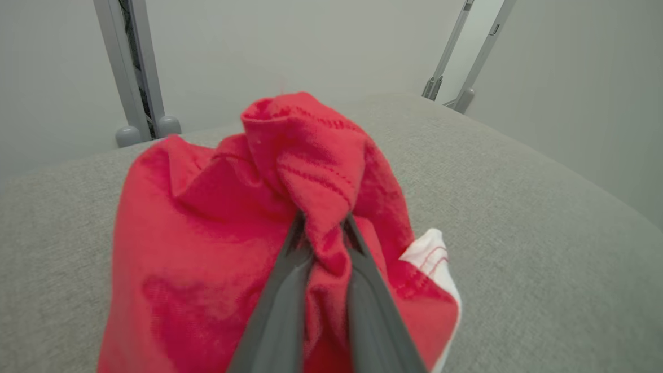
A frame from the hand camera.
How big is the depth gap between point (x=123, y=113) and point (x=407, y=171)?
[A] 1.1 inches
[B] 5.8 inches
[C] 3.3 inches
[D] 1.9 inches
[B] 5.8 inches
Point (x=601, y=145) is how far from point (x=155, y=75)?
[A] 45.4 inches
[B] 180.9 inches
[C] 90.7 inches
[A] 45.4 inches
Please report the distance between the lens and point (x=30, y=300).
[A] 10.2 inches
[B] 36.7 inches
[C] 19.4 inches
[D] 5.4 inches
[D] 5.4 inches
Tell me how far into the scene point (x=601, y=145) sits, measured from the camera.
[A] 31.6 inches
[B] 17.1 inches
[C] 9.2 inches
[D] 5.0 inches
[A] 31.6 inches
